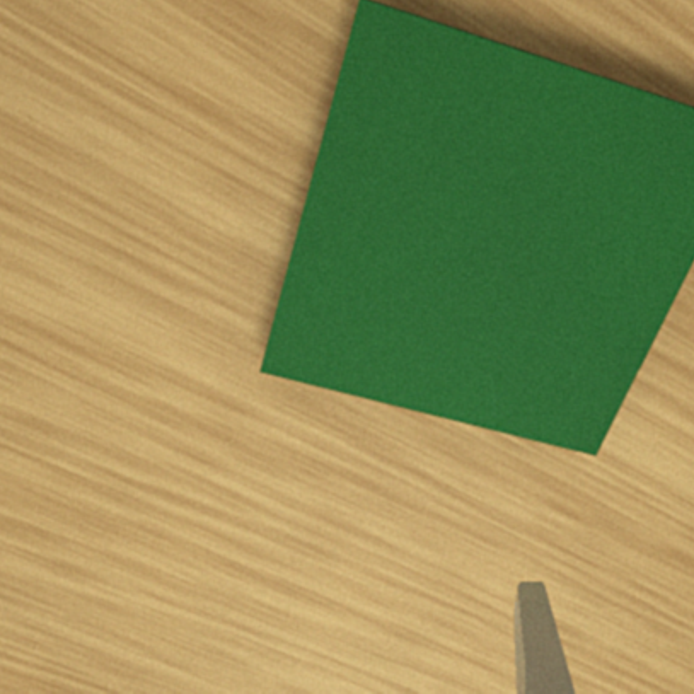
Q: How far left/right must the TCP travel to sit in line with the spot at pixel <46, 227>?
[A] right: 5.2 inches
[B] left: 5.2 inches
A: [B] left: 5.2 inches
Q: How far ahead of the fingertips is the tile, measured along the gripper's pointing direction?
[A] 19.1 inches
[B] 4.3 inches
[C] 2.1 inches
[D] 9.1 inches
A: [B] 4.3 inches
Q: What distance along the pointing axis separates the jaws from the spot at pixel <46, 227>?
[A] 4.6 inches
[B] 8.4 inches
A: [A] 4.6 inches
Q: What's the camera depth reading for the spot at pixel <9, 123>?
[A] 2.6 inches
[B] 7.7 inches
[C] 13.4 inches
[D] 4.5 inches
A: [B] 7.7 inches
